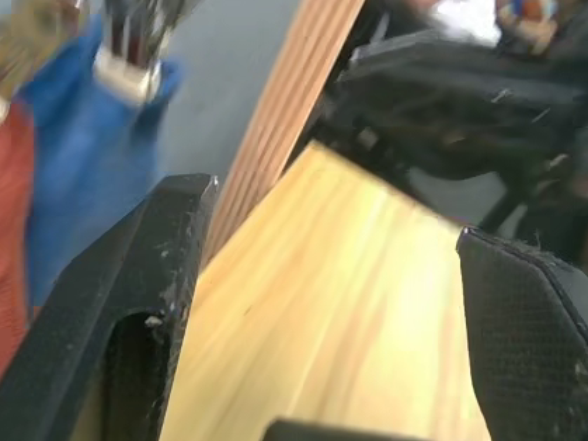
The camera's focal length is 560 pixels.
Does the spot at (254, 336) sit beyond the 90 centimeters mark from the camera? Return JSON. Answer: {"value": false}
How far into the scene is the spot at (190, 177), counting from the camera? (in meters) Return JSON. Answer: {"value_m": 0.091}
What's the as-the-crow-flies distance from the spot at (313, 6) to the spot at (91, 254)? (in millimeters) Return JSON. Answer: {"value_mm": 415}
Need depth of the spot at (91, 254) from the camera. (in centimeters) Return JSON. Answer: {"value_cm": 7.1}
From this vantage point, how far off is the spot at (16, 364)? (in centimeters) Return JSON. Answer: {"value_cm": 5.7}
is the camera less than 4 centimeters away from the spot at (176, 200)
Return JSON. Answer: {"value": false}
